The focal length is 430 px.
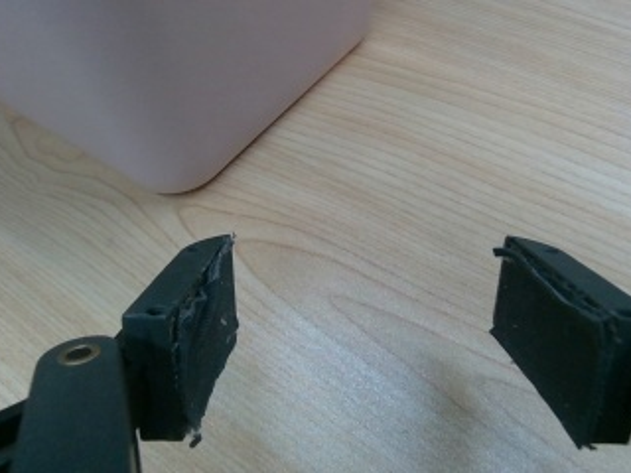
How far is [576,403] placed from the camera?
0.07 meters

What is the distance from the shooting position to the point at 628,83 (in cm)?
19.1

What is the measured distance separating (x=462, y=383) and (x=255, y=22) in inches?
5.21

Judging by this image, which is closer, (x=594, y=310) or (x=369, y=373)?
(x=594, y=310)

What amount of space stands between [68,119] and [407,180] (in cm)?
12.9

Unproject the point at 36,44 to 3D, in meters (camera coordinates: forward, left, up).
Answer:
(0.127, 0.082, 0.056)

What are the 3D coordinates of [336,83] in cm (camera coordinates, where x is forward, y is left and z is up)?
(20.0, -1.0, 7.2)

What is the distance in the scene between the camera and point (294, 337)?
0.13m

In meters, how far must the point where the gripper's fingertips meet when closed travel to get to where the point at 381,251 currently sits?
0.04

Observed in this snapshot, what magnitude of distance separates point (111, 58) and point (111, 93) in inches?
0.51

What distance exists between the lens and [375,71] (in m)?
0.20

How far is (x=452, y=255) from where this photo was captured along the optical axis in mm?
147

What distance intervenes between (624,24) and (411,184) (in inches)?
6.43

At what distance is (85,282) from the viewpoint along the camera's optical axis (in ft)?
0.48

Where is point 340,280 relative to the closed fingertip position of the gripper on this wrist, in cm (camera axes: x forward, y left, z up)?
(3.2, 0.4, -0.8)

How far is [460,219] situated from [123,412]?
0.431 ft

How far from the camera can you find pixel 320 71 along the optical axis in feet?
0.63

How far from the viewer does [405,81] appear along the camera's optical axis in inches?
7.83

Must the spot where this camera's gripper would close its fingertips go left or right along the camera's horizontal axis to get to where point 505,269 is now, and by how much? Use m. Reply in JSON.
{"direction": "right", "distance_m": 0.029}

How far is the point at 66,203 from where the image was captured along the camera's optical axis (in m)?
0.17

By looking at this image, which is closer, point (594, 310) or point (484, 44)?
point (594, 310)

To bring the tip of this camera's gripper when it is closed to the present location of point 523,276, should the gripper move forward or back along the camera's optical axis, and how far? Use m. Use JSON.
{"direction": "back", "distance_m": 0.026}

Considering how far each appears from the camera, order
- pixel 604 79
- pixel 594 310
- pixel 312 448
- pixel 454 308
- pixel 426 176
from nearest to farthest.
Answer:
pixel 594 310
pixel 312 448
pixel 454 308
pixel 426 176
pixel 604 79

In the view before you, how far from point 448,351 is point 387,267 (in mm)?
34

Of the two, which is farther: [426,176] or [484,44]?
[484,44]

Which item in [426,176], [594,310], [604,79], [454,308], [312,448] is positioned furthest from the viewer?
[604,79]

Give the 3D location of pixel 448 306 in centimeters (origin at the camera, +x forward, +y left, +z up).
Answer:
(13.6, -4.3, -2.2)
